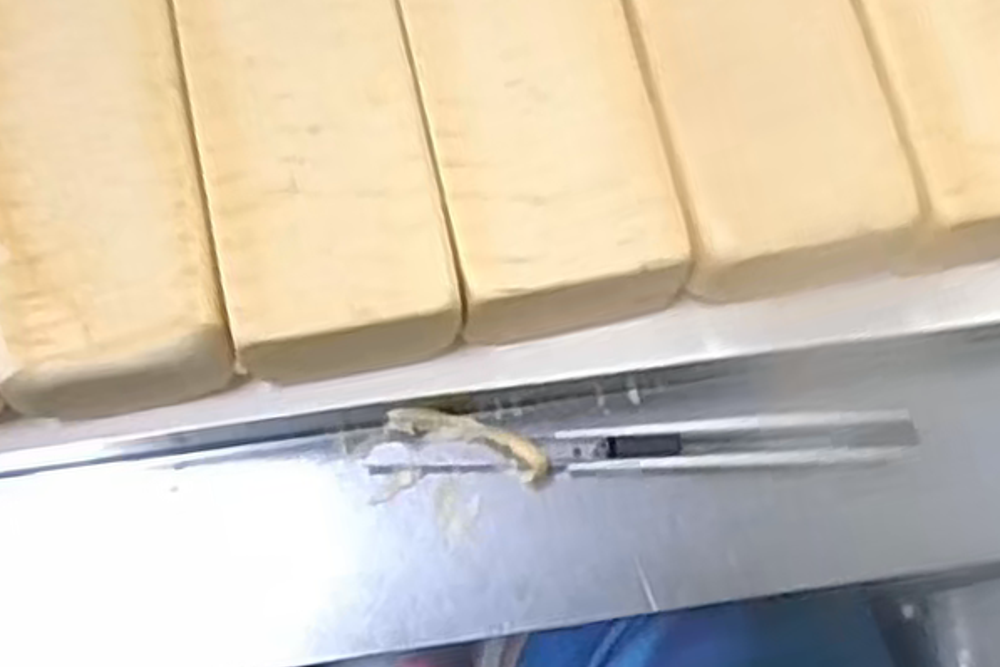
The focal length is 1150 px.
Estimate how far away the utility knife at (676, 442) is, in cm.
40.8
